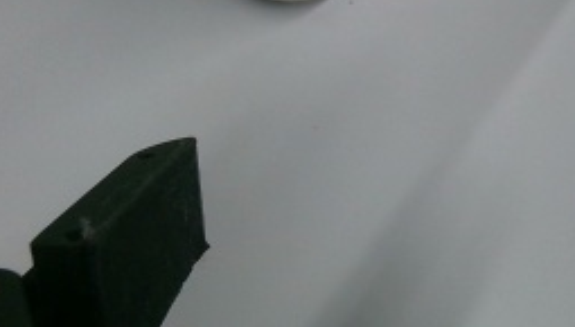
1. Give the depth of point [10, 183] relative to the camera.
0.187 m
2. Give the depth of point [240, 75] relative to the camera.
0.211 m
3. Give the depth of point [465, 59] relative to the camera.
0.222 m
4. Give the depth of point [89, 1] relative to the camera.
0.224 m
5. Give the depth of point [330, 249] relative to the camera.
0.182 m
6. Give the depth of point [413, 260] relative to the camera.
0.181 m
